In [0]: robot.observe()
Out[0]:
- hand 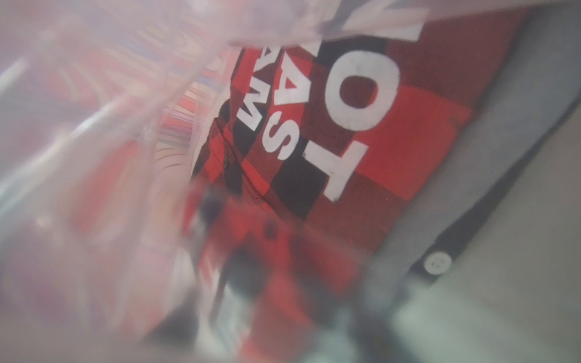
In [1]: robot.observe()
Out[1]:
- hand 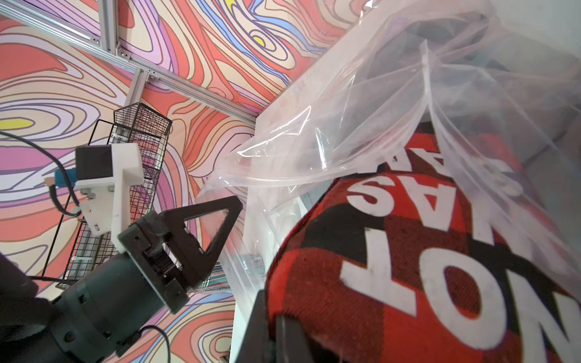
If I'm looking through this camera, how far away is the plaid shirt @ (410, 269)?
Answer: 8.1 cm
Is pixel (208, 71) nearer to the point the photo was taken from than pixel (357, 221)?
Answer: no
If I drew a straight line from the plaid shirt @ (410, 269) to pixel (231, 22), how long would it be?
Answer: 61.2 cm
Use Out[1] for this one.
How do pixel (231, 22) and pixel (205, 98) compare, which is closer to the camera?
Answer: pixel (231, 22)
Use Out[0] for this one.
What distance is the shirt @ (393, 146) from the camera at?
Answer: 10.3 cm
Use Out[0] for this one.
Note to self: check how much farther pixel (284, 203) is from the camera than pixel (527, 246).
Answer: 5.6 cm
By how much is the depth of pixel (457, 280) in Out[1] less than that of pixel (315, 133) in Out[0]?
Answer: 5.2 cm
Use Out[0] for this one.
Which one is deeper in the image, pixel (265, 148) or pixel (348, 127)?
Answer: pixel (265, 148)
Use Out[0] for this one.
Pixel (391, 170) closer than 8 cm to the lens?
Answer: no
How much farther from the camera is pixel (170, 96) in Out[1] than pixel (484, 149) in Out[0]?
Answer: 57.6 cm
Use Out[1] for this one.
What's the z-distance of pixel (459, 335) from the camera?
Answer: 7.2 cm
